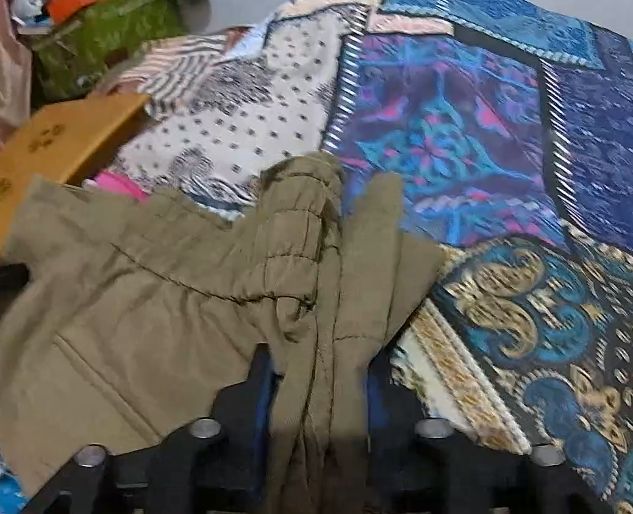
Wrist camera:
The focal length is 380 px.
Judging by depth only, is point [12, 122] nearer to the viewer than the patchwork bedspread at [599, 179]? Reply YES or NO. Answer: NO.
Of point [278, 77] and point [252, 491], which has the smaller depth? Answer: point [252, 491]
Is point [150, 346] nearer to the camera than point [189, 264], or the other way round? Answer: point [150, 346]
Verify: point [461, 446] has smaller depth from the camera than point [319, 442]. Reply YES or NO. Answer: YES.
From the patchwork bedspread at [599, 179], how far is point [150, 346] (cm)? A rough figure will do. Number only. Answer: 32
